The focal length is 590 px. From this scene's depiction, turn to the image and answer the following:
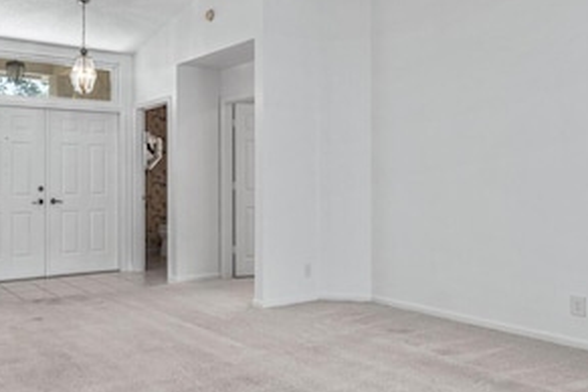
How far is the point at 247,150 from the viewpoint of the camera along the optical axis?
693 centimetres

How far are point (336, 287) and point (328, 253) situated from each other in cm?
32

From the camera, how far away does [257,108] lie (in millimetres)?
5306

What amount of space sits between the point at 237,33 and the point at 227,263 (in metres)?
2.72

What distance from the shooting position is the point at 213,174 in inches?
265

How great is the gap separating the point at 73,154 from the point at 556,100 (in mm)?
5096

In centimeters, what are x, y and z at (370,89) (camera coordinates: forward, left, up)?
(566, -68, 101)

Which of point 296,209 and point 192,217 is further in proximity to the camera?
point 192,217

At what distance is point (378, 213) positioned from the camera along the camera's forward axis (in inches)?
221

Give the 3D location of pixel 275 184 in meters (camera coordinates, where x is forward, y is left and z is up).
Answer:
(5.33, 0.19, 0.11)

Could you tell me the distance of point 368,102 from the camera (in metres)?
5.67

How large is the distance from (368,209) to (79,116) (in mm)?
3681

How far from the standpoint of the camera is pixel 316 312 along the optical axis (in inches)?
204

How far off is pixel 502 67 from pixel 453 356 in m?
2.20

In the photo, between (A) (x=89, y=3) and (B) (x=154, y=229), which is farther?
(B) (x=154, y=229)

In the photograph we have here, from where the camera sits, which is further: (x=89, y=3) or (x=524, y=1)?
(x=89, y=3)

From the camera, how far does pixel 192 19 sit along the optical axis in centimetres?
612

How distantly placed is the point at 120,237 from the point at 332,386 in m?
4.53

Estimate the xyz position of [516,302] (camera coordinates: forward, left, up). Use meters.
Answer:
(4.74, -1.59, -0.77)

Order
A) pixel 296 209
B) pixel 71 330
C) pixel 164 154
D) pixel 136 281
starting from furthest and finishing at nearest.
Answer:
pixel 164 154 → pixel 136 281 → pixel 296 209 → pixel 71 330

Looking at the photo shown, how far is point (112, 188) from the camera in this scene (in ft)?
23.5

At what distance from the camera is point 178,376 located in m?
3.41

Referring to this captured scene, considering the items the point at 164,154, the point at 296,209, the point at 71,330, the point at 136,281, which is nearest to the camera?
the point at 71,330
